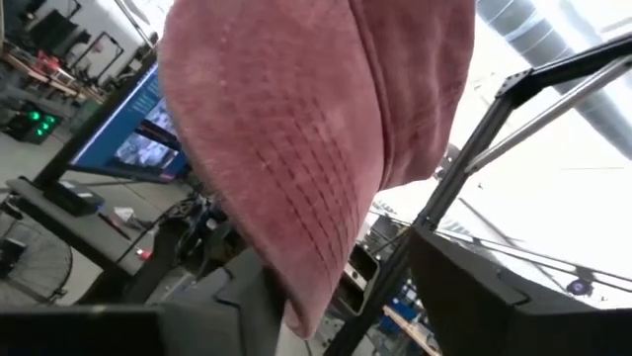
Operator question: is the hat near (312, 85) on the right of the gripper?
No
